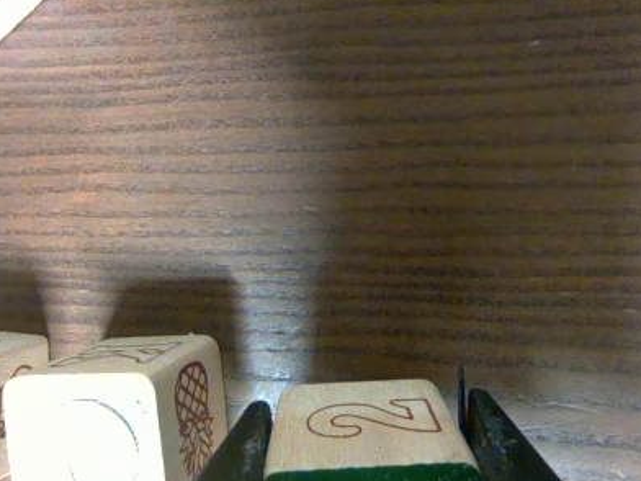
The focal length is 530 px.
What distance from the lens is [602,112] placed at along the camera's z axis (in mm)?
104

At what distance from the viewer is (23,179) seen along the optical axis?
0.131 metres

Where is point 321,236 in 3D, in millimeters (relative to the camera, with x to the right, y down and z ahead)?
(0, -1, 117)

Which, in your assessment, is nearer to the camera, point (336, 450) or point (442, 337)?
point (336, 450)

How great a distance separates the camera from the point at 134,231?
0.126 metres

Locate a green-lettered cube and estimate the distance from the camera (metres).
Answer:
(365, 434), 0.079 metres

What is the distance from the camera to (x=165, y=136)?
0.123 metres

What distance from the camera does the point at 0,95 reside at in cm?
13.1

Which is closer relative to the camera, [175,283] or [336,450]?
[336,450]

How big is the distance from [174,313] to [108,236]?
0.078ft

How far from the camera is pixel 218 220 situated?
122 mm

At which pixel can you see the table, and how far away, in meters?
[576, 157], 0.105 meters

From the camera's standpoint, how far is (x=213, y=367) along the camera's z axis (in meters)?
0.118

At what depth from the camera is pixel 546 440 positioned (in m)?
0.109

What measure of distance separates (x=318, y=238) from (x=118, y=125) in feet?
0.174

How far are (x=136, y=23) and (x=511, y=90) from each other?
0.276 feet

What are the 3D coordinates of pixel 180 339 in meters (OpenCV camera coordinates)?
(-0.031, 0.022, 0.119)

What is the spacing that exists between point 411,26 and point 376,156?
28 millimetres

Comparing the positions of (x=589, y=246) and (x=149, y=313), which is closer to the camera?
(x=589, y=246)
